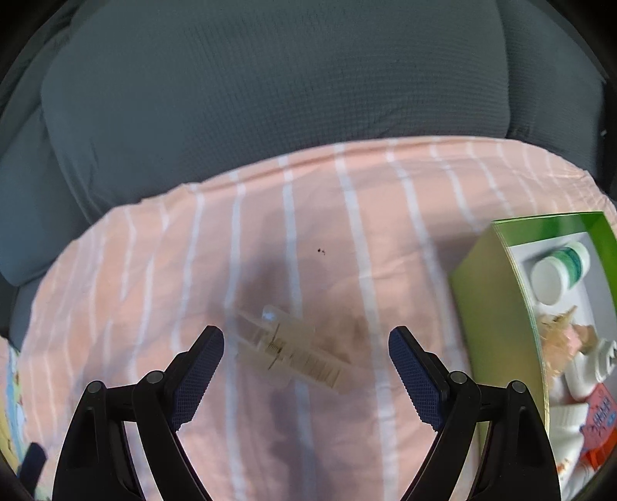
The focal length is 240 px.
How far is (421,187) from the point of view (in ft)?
0.636

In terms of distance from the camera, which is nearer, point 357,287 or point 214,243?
point 357,287

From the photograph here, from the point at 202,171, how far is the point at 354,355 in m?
0.234

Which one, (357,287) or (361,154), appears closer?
(357,287)

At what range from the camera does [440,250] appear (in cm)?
17.0

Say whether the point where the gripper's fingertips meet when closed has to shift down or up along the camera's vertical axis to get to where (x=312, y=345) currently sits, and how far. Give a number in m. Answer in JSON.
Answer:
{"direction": "down", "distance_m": 0.020}

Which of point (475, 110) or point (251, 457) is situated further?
point (475, 110)

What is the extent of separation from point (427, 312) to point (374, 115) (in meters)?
0.181

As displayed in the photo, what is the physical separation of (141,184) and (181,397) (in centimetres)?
27.1

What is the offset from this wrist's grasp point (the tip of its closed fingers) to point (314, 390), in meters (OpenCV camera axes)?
(0.004, 0.049, 0.015)

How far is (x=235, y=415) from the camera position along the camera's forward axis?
0.470 ft

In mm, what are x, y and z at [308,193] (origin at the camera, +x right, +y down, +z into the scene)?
(2, -64, 212)

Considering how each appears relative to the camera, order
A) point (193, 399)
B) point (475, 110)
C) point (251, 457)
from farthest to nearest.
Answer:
point (475, 110), point (251, 457), point (193, 399)

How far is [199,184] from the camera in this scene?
244 mm

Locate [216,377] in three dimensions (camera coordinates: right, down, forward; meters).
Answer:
(-0.069, 0.088, 0.160)

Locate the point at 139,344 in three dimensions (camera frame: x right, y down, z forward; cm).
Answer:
(-16.4, 7.9, 18.2)

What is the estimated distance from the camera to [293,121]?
0.193 meters

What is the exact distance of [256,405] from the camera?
0.477 ft

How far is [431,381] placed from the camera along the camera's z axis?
68mm

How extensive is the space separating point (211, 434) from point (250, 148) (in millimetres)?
258

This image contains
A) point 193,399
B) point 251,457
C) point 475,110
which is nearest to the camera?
point 193,399

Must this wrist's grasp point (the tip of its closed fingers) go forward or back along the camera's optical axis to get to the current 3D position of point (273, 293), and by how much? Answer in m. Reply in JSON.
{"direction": "forward", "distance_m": 0.052}

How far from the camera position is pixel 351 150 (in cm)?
21.5

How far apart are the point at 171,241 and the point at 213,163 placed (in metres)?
0.098

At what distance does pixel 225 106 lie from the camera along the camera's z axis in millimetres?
176

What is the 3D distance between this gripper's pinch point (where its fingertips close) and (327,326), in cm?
3.6

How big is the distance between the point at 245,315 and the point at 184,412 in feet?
0.383
